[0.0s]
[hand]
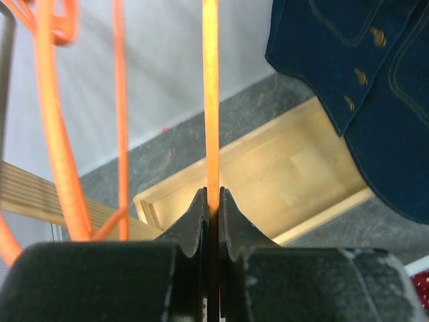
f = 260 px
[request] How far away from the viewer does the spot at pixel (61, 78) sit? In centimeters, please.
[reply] 49.2
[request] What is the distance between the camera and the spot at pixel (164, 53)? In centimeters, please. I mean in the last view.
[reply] 53.9
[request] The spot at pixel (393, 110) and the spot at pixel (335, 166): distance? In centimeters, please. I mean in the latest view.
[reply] 21.1
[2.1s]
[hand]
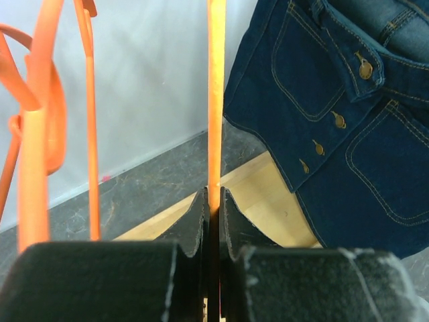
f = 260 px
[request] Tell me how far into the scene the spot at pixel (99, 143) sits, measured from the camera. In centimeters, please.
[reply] 54.5
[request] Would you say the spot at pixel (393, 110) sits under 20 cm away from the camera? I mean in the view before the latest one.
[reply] no
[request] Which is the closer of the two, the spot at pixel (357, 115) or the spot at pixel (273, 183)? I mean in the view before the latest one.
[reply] spot at pixel (357, 115)
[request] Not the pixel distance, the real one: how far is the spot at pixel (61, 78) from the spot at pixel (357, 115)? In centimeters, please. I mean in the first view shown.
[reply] 54.7
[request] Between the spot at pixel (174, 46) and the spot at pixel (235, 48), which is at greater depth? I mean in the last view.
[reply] spot at pixel (235, 48)
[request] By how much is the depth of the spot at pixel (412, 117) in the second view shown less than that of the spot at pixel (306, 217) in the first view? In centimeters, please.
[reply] 25.5
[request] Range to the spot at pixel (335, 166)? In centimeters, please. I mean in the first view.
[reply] 55.6
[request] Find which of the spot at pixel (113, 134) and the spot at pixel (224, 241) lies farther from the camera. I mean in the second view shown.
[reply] spot at pixel (113, 134)
